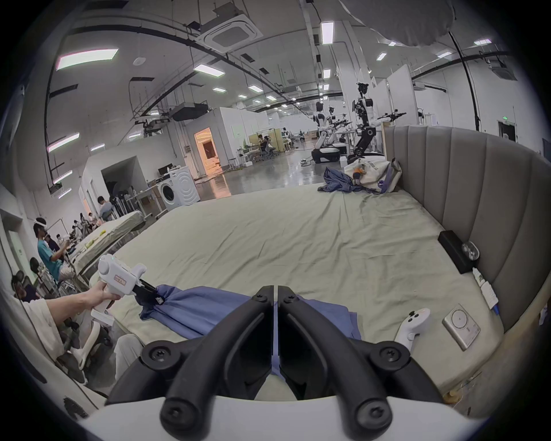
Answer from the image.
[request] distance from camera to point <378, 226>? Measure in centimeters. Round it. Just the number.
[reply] 51
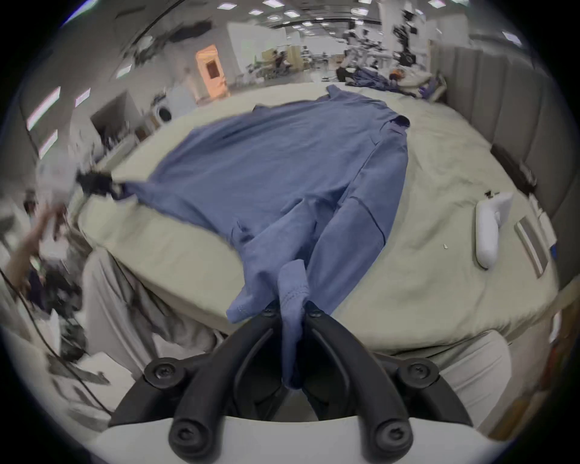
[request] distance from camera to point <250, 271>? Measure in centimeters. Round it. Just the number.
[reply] 13
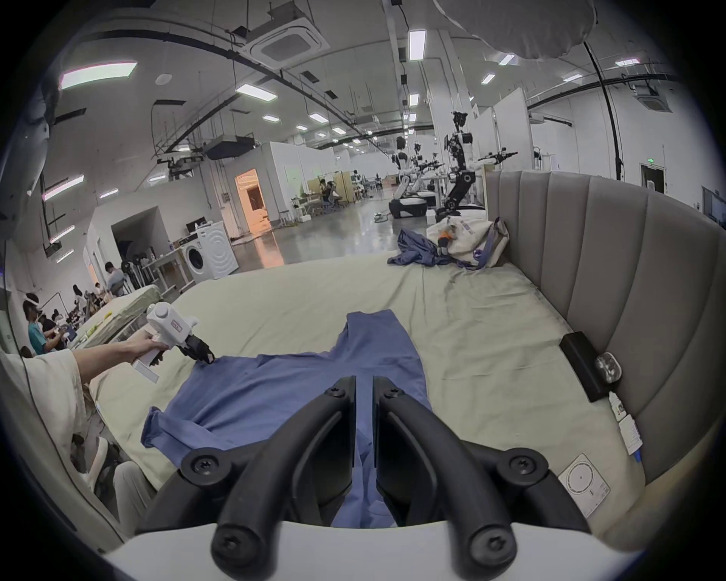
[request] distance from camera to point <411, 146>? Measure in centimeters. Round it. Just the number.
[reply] 386
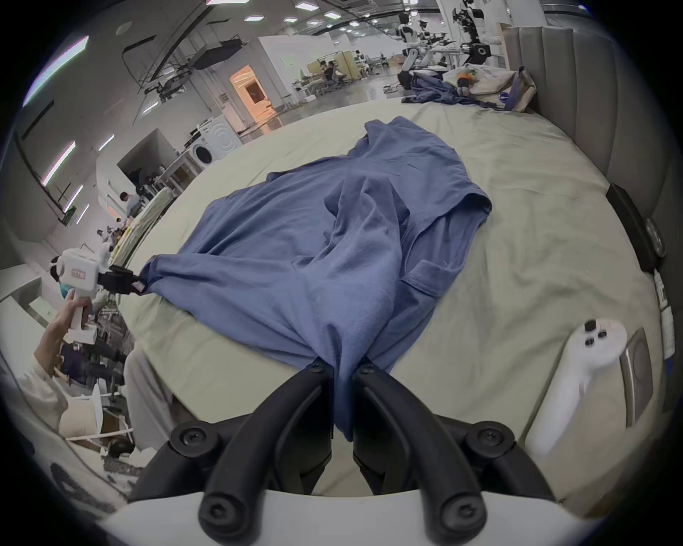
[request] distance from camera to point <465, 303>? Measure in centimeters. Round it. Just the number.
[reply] 16
